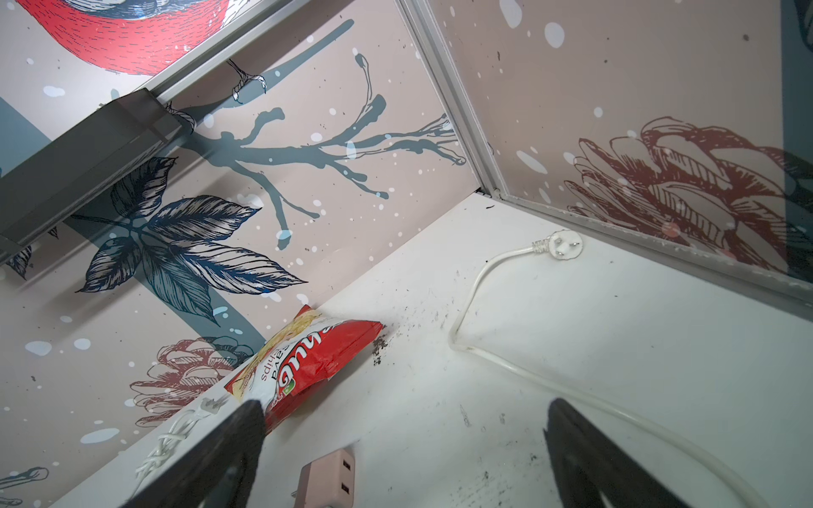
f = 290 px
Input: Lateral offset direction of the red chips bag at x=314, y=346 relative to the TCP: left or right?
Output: left
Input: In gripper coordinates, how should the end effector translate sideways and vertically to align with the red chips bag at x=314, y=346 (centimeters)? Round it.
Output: 11 left and 18 down
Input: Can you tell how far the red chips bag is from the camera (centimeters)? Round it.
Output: 36
